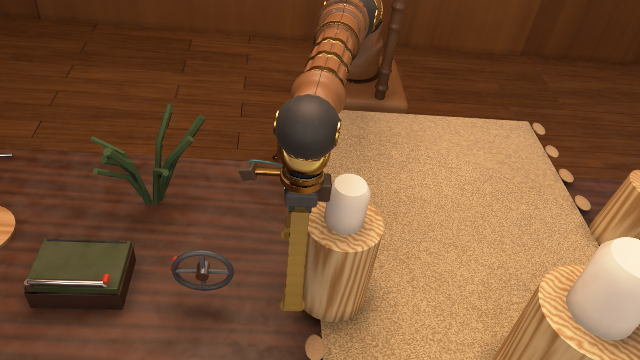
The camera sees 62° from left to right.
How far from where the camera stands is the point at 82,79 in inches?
119.79

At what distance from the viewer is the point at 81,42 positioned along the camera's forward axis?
10.965 feet

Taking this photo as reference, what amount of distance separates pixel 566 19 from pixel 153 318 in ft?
11.76

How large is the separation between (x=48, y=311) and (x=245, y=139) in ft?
5.90

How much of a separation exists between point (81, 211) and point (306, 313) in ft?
1.95

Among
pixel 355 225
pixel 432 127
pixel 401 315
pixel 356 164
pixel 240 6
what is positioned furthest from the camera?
pixel 240 6

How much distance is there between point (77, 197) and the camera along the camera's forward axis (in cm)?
130.0

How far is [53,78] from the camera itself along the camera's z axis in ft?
9.91

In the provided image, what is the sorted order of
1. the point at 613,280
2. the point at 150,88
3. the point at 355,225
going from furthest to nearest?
the point at 150,88
the point at 355,225
the point at 613,280

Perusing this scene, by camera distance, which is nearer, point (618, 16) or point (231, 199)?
point (231, 199)

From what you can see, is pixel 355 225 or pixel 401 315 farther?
pixel 401 315

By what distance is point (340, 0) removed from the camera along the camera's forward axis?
1.03 metres

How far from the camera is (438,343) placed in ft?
3.57

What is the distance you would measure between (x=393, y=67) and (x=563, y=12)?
219.3 centimetres

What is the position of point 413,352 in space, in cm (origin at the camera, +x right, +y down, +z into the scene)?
(18.7, 34.4, 106.7)

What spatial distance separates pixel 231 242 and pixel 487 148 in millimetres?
833

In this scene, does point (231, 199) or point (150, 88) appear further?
point (150, 88)

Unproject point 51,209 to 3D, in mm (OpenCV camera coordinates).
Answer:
(-634, 70, 1263)

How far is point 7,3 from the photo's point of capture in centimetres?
342.4

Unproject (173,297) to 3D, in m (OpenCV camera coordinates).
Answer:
(-0.306, 0.246, 1.118)

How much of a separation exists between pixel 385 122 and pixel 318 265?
764 mm

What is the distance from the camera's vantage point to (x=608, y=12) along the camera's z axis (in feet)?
12.01

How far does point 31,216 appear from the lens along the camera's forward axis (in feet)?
4.07
